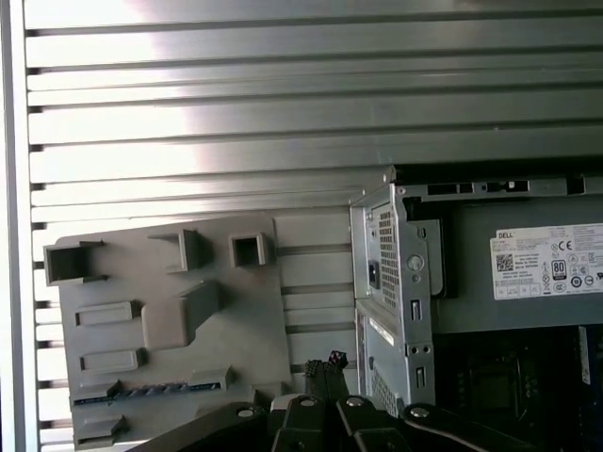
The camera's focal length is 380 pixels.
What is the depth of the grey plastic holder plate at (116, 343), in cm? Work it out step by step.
Real size ≈ 21.5 cm
Opposite edges: (65, 344), (283, 317)
Apparent size = √((283 - 65)² + (344 - 317)²) = 220 px
Depth = focal length × real size / apparent size = 380 × 21.5 / 220 = 37.1 cm
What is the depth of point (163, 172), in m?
0.377
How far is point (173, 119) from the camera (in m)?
0.379
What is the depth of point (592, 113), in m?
0.388
